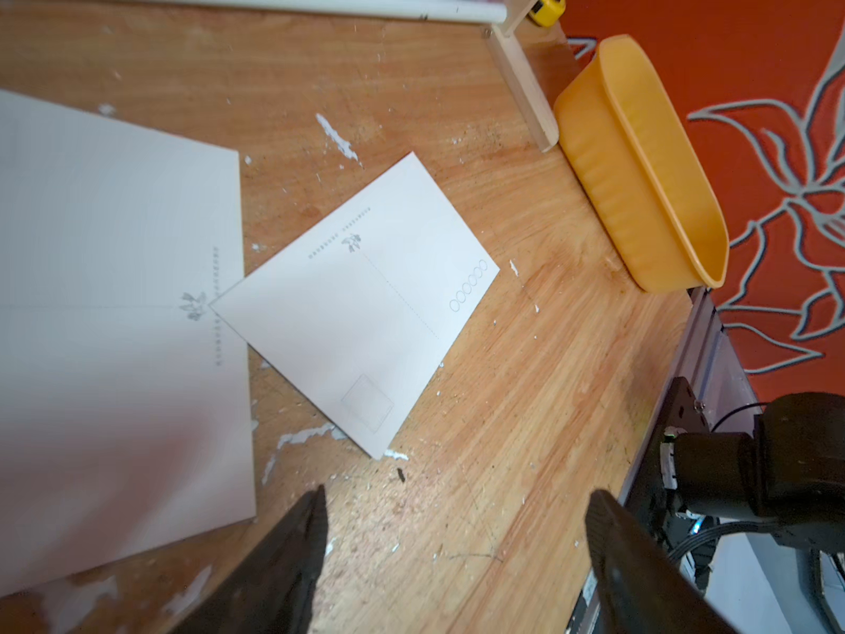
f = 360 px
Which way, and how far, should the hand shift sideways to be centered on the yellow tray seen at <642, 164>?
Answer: right: 157 millimetres
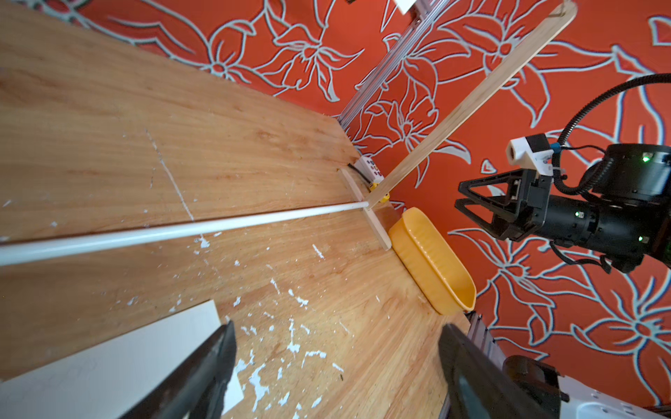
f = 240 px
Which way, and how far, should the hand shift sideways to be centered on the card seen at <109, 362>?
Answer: left: 178 millimetres
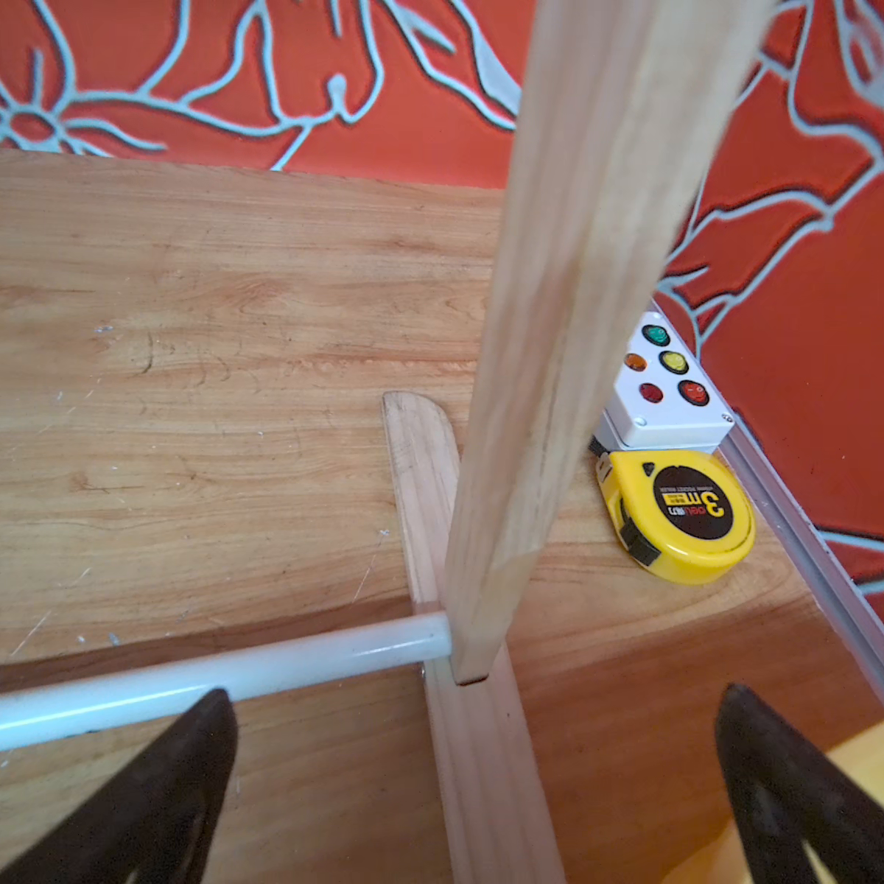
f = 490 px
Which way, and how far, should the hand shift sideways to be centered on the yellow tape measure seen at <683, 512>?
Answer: right: 84 millimetres
